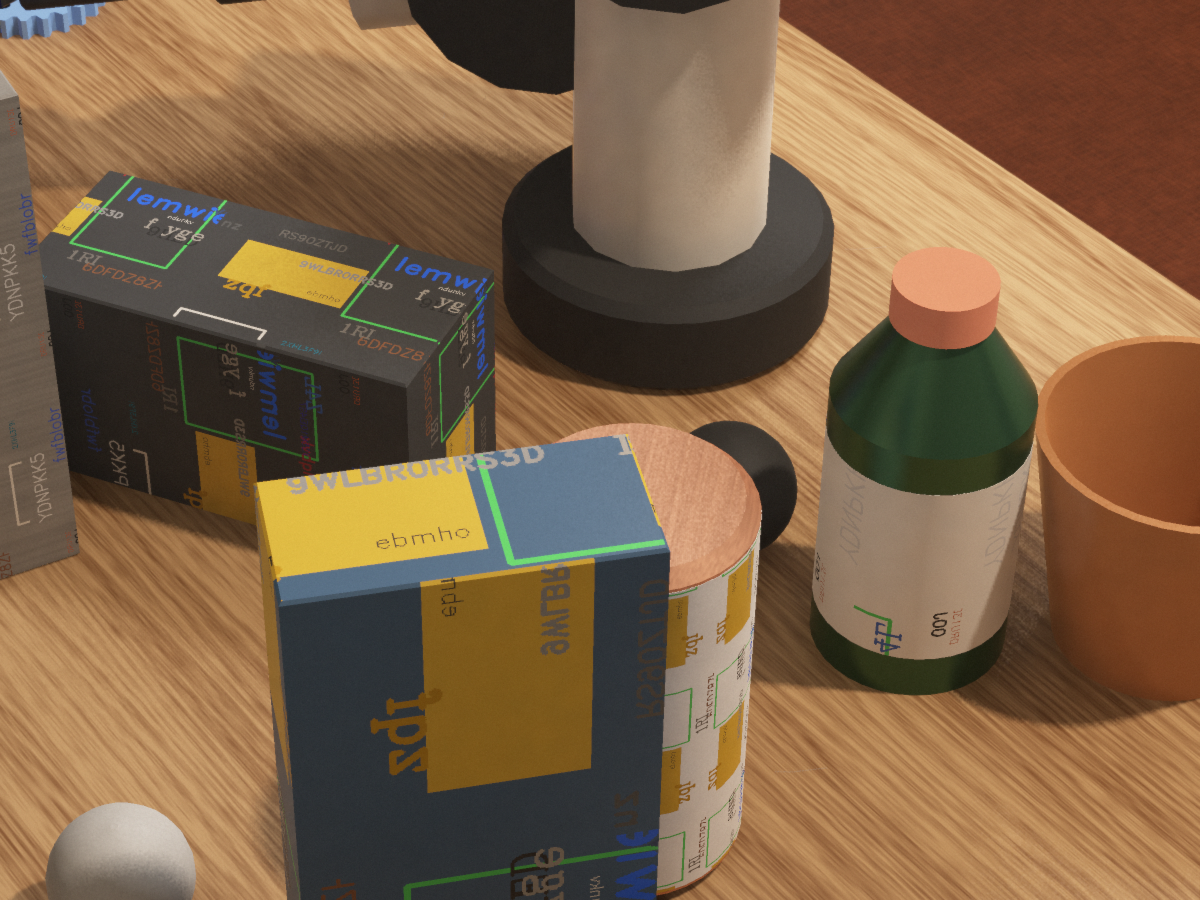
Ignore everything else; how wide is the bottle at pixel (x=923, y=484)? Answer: 0.058 meters
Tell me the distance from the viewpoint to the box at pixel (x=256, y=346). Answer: 0.872 meters
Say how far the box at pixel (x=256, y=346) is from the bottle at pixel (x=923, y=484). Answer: 0.206 meters
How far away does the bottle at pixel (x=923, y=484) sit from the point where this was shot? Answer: 0.814 meters
